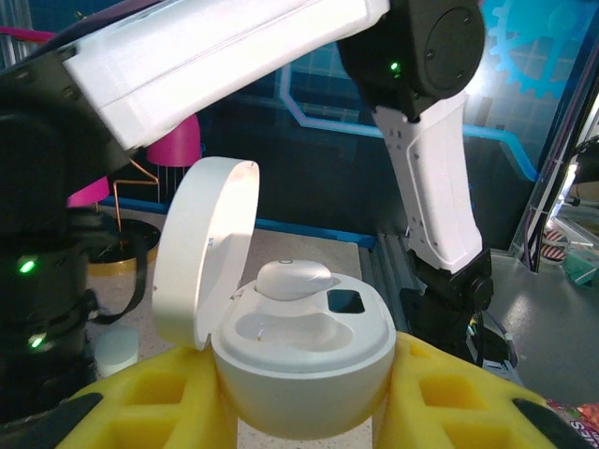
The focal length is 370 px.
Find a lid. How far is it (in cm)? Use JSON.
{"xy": [211, 219], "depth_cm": 6.1}
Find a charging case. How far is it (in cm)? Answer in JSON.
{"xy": [304, 364], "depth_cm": 6.2}
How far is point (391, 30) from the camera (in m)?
0.238
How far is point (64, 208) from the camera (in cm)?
17.9
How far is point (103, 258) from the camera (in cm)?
52.5
